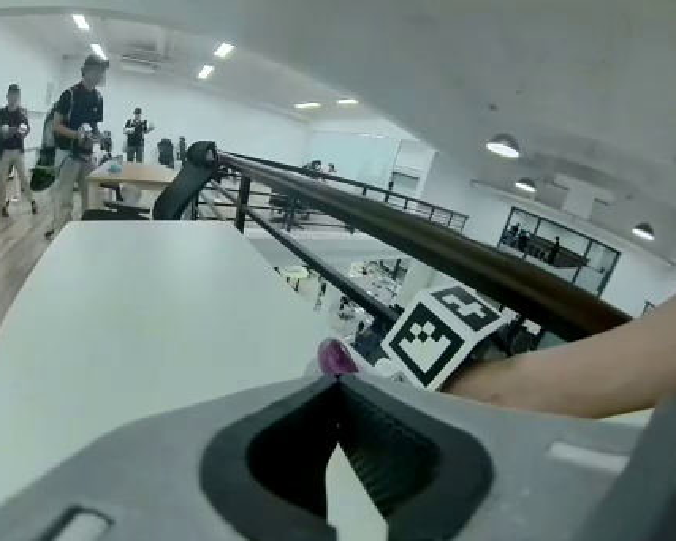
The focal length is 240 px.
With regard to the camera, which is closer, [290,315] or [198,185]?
[290,315]

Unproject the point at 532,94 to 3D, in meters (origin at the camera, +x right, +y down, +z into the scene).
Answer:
(3.357, -3.028, 2.816)

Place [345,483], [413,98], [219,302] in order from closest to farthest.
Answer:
1. [345,483]
2. [219,302]
3. [413,98]

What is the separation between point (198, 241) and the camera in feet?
2.50

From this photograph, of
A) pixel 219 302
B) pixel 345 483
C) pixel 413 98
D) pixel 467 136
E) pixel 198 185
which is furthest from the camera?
pixel 467 136

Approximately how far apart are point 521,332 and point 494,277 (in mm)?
9309

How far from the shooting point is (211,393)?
0.32m

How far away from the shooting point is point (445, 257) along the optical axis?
0.44 m

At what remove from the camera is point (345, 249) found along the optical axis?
15.318ft

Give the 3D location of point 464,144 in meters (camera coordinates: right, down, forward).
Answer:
(3.215, -3.189, 5.197)

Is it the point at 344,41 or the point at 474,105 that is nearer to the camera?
the point at 344,41

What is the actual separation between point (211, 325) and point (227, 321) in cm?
3.4

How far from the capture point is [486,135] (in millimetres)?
4649

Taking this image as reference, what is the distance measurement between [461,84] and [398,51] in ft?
4.75

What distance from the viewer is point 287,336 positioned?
0.48 m

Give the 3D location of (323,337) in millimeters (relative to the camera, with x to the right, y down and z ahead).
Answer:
(-31, 145, 502)

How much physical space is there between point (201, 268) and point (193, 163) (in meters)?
1.36

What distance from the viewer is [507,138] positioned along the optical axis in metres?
3.15

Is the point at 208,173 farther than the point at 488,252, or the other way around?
the point at 208,173

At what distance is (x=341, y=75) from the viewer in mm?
2980

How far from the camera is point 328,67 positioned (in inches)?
110.33

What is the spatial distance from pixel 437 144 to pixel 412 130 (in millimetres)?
1012

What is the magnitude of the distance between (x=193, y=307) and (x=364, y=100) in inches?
170.80
